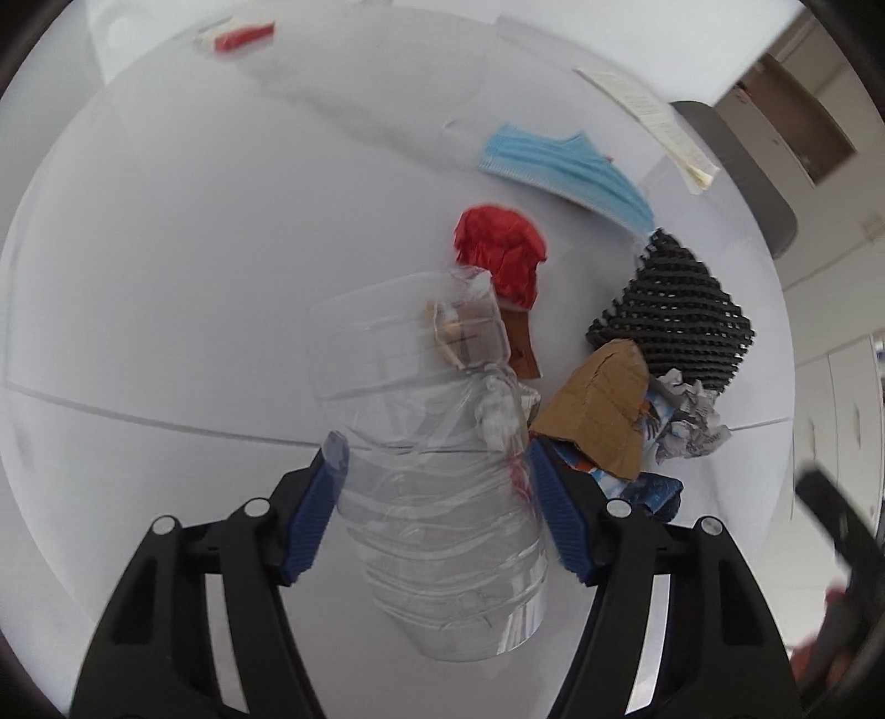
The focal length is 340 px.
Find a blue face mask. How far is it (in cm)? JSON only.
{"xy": [558, 166], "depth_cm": 23.7}
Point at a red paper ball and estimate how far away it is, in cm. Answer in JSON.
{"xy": [503, 254], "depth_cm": 18.8}
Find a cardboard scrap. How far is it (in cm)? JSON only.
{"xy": [597, 409], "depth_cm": 13.9}
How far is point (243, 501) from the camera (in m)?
0.144
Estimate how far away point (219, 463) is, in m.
0.146
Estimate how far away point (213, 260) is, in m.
0.174
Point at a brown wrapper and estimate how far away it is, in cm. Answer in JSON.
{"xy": [520, 343], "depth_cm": 19.4}
